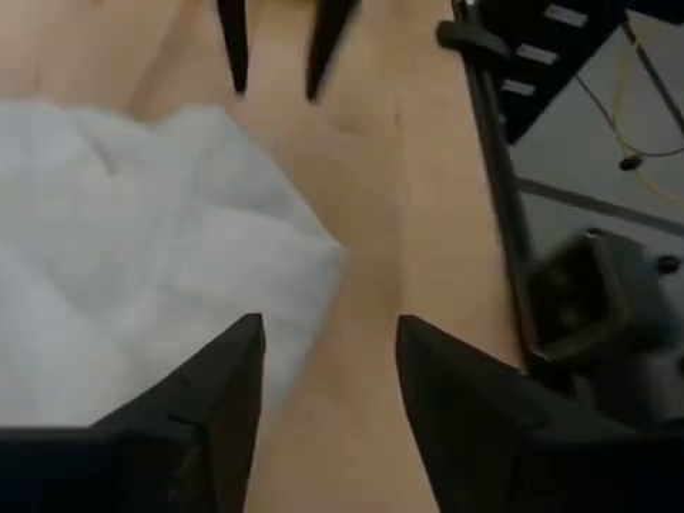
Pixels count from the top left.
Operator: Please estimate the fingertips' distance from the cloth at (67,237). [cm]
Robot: 12.1 cm.
